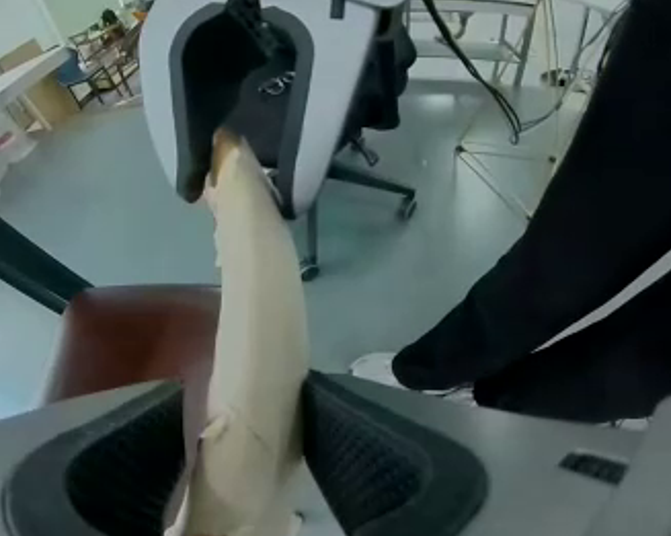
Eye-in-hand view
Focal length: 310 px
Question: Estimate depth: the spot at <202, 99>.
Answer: approx. 0.123 m

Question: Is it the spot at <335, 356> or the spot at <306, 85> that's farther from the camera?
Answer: the spot at <335, 356>

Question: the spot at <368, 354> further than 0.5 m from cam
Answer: yes

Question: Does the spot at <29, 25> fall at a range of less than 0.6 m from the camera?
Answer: no

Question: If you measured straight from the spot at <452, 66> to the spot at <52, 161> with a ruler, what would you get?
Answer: approx. 2.631 m

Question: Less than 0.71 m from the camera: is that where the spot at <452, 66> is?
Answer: no

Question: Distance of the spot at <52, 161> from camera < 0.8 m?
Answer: no

